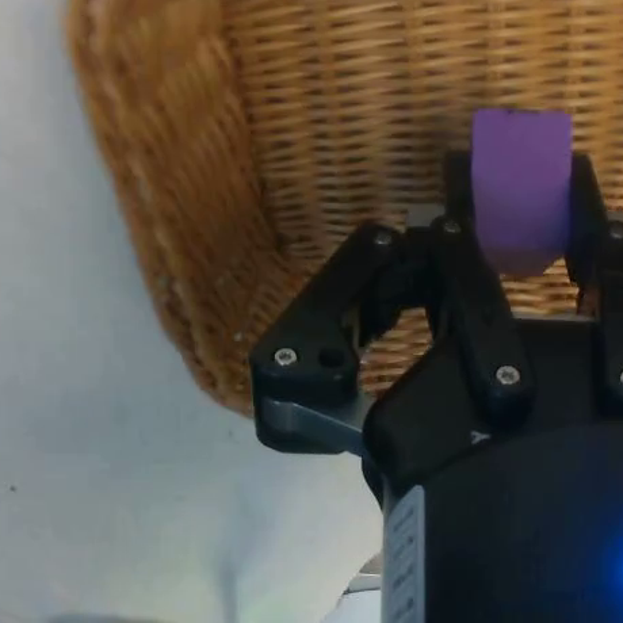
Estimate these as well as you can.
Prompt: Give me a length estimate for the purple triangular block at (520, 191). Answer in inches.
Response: 1.6 in

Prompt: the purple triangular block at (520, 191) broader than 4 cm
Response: no

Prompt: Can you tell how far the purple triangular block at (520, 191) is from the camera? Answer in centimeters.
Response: 20.7 cm

